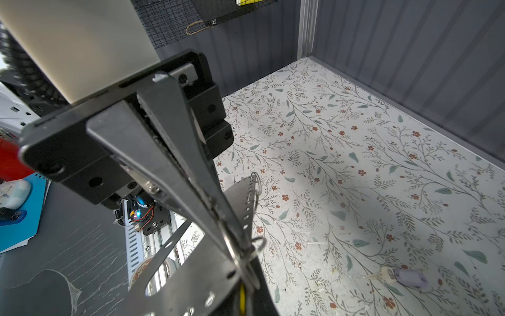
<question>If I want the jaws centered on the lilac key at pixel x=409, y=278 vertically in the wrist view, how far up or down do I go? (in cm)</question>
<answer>Down 23.4 cm</answer>
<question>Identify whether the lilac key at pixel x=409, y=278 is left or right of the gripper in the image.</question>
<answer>Right</answer>
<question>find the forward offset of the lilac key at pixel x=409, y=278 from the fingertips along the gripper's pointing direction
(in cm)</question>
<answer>13.0 cm</answer>
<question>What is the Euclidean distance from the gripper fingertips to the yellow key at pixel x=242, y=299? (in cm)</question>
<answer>3.7 cm</answer>
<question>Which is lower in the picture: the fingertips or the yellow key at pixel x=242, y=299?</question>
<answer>The yellow key at pixel x=242, y=299</answer>
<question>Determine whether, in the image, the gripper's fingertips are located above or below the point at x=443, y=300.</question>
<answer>Above</answer>
